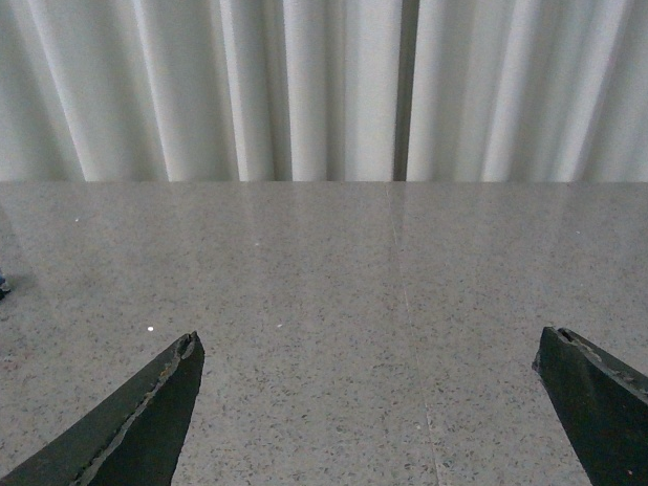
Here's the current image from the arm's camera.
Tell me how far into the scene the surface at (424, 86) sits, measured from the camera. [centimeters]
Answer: About 56.8 cm
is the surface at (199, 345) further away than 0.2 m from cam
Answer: No
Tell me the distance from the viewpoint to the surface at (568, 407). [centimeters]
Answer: About 8.9 cm
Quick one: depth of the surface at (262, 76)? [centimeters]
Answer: About 59.0 cm
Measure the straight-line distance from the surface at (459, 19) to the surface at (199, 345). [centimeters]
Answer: About 57.9 cm
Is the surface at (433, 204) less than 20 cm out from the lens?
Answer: No
